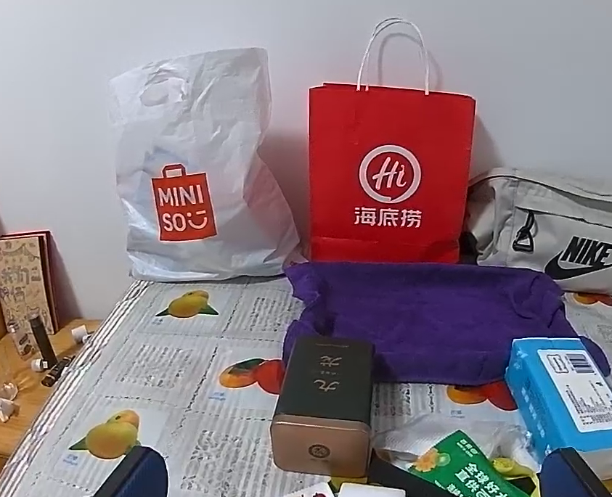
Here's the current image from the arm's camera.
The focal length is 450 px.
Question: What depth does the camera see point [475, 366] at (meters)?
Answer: 0.435 m

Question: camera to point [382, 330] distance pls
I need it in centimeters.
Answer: 53.3 cm

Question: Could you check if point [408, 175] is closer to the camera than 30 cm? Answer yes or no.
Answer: no

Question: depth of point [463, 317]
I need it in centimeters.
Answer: 56.1 cm

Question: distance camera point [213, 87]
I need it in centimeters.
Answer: 52.2 cm

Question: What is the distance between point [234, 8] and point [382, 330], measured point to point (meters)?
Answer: 0.551 m

